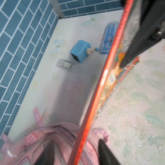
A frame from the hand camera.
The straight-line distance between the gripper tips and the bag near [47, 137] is 30.0 cm.
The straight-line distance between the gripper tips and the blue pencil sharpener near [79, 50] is 38.4 cm.
